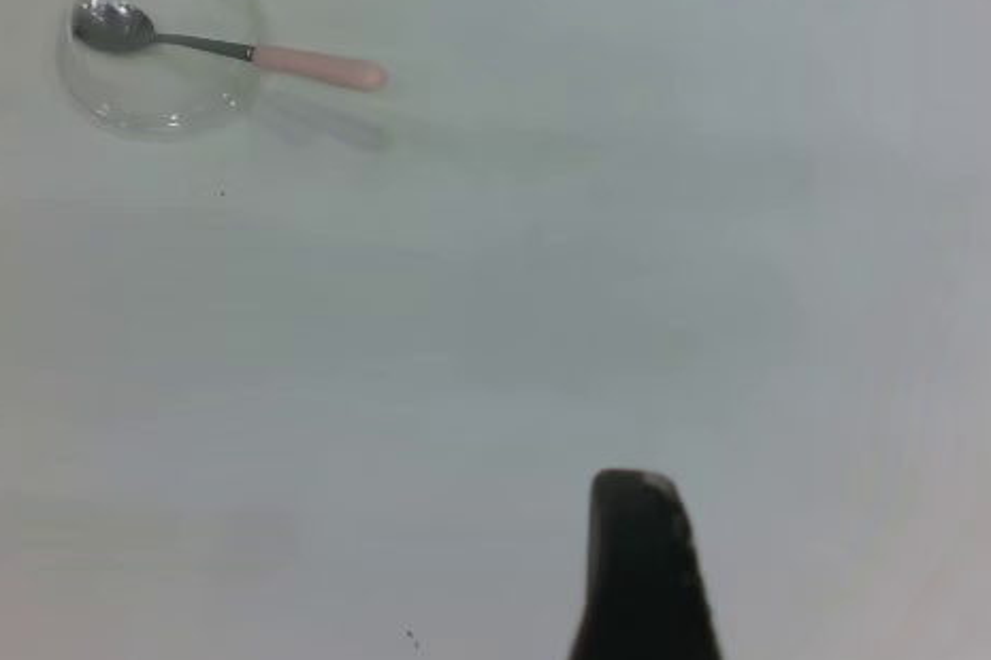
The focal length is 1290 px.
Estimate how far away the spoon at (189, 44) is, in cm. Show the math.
Real size ≈ 13.0 cm
Edge pixels: (74, 16), (373, 91)
Apparent size = √((373 - 74)² + (91 - 16)²) = 308 px
Depth = focal length · real size / apparent size = 1290 · 13.0 / 308 = 54.4 cm
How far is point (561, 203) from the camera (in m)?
0.514
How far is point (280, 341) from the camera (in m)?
0.480
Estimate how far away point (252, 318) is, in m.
0.484
